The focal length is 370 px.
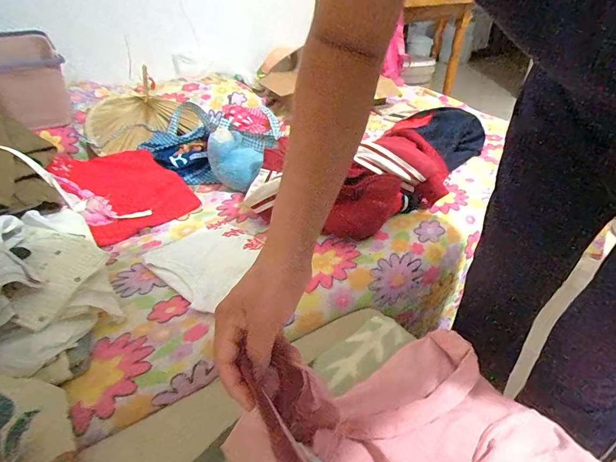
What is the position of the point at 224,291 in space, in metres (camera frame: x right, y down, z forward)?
(-0.136, 0.098, 0.601)

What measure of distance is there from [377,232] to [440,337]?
26.7cm

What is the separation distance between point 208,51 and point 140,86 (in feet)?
1.162

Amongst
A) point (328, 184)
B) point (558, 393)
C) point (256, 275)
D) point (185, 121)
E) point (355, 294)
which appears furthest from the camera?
point (185, 121)

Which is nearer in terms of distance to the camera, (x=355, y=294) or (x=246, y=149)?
(x=355, y=294)

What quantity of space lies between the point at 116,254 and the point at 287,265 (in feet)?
1.757

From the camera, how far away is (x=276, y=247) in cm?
31.8

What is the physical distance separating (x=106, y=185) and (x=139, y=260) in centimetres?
29.1

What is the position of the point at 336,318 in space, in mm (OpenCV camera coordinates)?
(47, 146, 613)

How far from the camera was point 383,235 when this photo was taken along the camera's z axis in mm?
736

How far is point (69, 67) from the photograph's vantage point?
43.25 inches

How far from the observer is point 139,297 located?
0.611 meters

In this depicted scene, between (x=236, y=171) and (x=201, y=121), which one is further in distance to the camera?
(x=201, y=121)

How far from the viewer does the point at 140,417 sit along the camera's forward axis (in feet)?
1.554

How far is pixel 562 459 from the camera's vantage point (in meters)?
0.384

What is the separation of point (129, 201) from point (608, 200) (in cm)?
85.1

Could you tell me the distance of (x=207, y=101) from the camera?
3.725 ft

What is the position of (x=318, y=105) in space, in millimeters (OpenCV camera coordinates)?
(11, -121, 355)

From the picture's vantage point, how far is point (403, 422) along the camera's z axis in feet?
1.349

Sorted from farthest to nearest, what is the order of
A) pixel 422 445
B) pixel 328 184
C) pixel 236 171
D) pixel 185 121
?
pixel 185 121 > pixel 236 171 > pixel 422 445 > pixel 328 184

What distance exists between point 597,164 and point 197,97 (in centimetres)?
103.5

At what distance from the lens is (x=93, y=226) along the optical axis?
0.731 metres

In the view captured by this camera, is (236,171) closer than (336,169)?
No
